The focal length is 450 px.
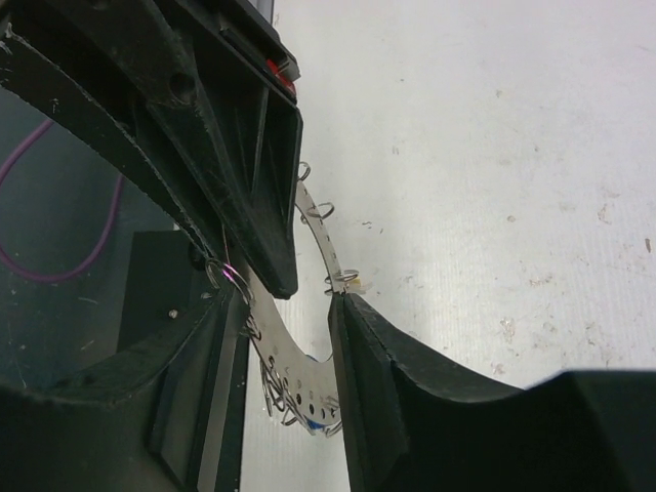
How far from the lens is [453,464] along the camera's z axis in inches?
2.21

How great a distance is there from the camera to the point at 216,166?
143mm

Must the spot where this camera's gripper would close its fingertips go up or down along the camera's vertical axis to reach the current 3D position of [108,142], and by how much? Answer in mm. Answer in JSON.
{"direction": "up", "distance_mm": 53}

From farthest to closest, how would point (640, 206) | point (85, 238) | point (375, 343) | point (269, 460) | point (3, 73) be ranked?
1. point (85, 238)
2. point (640, 206)
3. point (269, 460)
4. point (3, 73)
5. point (375, 343)

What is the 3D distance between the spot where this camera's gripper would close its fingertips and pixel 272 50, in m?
0.101

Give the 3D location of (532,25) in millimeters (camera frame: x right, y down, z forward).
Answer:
(215, -233, 485)

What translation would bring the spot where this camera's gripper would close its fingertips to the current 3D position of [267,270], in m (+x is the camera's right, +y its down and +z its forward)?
(-0.006, -0.009, 0.008)

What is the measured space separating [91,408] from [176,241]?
42.4 cm

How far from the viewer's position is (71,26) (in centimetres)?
12.8

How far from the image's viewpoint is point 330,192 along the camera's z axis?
44.8 centimetres

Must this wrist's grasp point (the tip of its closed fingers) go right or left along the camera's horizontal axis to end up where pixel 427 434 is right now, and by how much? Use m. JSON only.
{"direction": "right", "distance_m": 0.028}

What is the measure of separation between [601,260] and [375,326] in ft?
1.199

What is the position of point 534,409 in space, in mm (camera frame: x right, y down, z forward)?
(17, 14, 39)

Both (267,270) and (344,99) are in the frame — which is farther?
(344,99)

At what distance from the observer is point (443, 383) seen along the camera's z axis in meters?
0.074

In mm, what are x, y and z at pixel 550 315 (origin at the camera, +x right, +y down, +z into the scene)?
(186, 58, 389)

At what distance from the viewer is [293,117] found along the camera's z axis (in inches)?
7.25

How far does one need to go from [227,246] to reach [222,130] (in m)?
0.042

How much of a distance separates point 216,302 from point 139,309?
1.102ft

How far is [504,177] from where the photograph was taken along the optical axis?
1.420 feet

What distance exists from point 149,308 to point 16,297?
0.160 metres

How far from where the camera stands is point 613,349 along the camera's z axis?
1.230 feet

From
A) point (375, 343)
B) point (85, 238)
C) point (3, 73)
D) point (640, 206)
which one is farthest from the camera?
point (85, 238)

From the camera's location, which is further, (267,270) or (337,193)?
(337,193)

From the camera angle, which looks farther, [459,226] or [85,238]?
[85,238]

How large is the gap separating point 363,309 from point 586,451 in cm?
9.0

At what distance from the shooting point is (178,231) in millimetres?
449
